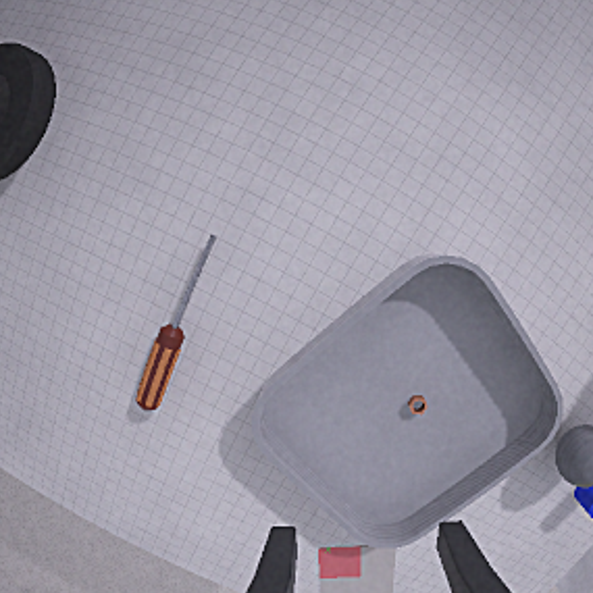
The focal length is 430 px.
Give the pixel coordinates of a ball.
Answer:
[585,456]

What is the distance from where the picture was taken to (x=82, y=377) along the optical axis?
0.240m

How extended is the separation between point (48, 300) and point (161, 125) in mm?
120

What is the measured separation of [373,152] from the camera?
0.214 metres

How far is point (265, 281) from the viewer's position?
22.6 cm

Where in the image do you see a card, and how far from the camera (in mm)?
(356, 583), 251 mm

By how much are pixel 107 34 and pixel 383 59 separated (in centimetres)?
15.7

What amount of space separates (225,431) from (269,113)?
17.9cm

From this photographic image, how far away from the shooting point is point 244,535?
250 mm

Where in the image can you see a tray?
(371, 385)

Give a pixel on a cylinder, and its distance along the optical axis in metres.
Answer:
(591, 500), 0.211 metres

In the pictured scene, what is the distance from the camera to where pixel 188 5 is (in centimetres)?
20.7

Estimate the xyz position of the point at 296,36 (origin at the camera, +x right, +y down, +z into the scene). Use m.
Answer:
(-0.003, -0.143, 0.207)

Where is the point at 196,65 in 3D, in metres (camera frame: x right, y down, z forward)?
(-0.055, -0.130, 0.212)

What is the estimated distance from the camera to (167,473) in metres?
0.246

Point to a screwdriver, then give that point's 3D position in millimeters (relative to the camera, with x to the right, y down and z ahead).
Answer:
(167, 348), at (-68, 25, 219)

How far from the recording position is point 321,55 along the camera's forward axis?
8.18 inches

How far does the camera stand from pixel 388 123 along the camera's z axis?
0.211 m

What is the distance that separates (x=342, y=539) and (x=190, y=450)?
0.116 meters
